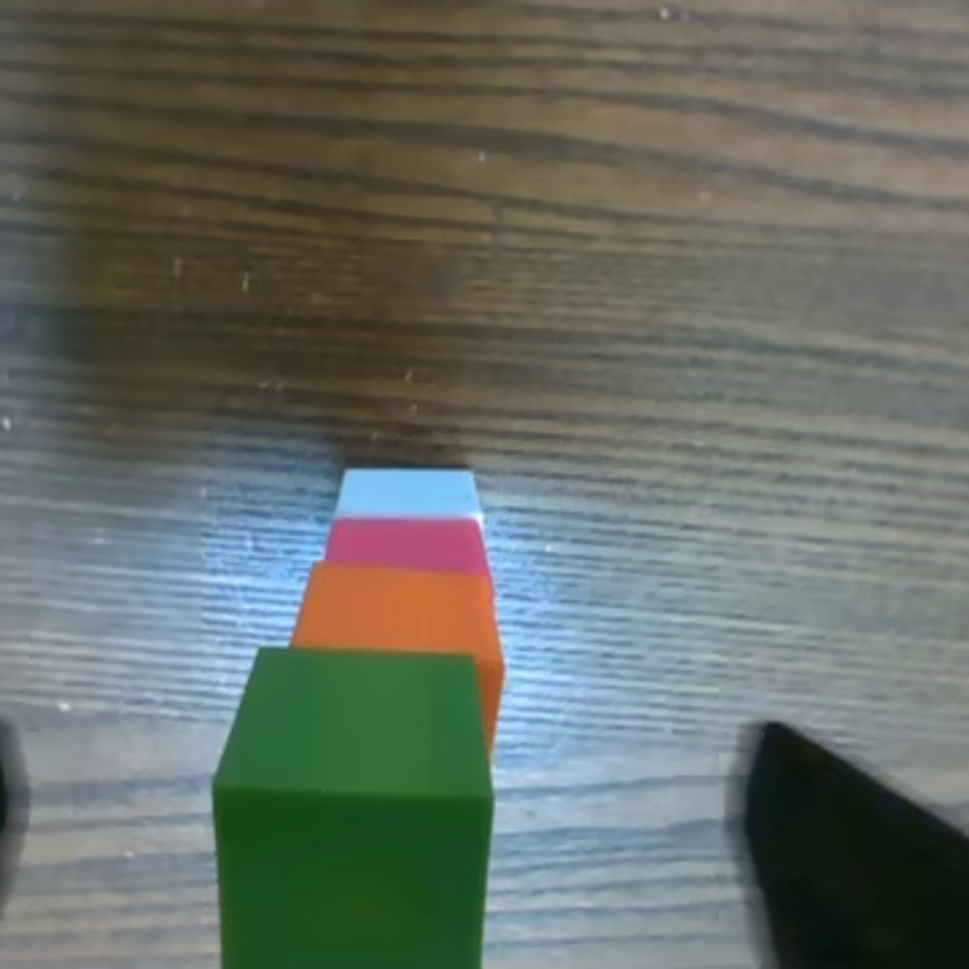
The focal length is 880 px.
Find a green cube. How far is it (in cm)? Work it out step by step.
Pixel: (353, 790)
Endpoints: (213, 808), (491, 808)
Span in pixels = 491 - 213 = 278 px
Actual span ≈ 2.6 cm
Depth = focal length * actual span / span in pixels = 880 * 2.6 / 278 = 8.2 cm
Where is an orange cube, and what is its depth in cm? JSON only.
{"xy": [378, 606], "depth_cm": 11.6}
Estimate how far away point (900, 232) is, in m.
0.16
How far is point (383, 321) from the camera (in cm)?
16.9
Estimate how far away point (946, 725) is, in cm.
19.1
